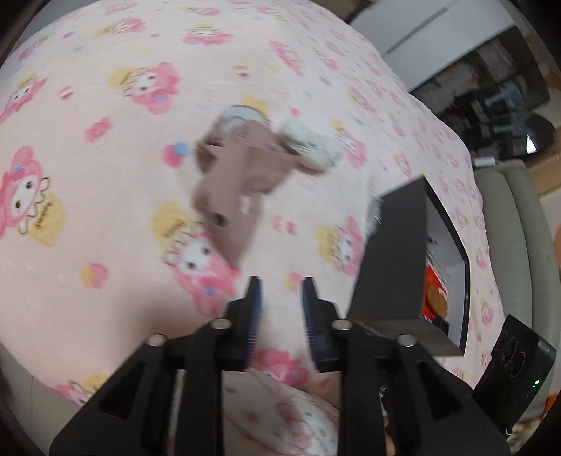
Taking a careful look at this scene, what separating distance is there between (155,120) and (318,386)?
14.49 inches

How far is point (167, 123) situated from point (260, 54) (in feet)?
0.709

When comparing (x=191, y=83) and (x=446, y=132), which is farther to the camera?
(x=446, y=132)

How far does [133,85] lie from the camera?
0.169m

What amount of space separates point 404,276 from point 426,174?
0.507 meters

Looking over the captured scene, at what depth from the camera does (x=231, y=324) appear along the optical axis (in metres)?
0.080

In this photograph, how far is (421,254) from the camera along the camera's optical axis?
221mm

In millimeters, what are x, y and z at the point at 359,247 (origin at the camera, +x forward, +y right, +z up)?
(300, 117, -27)

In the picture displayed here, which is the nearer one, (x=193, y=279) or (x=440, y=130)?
(x=193, y=279)

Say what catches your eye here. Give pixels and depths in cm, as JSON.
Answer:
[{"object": "black box", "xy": [396, 267], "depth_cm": 24.3}, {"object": "white plush toy", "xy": [310, 146], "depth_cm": 25.7}, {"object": "tan garment", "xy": [231, 186], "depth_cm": 19.0}, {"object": "pink blanket", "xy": [105, 218], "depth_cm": 14.7}]

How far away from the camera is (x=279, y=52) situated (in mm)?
299

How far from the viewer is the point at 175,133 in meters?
0.200

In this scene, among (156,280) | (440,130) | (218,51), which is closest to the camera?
(156,280)

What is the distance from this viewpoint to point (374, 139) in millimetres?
418

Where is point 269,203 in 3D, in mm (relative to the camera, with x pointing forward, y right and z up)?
(242, -10, 29)

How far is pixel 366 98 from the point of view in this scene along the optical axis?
18.74 inches

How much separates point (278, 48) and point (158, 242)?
0.388 metres

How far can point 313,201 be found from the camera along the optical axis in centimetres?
27.4
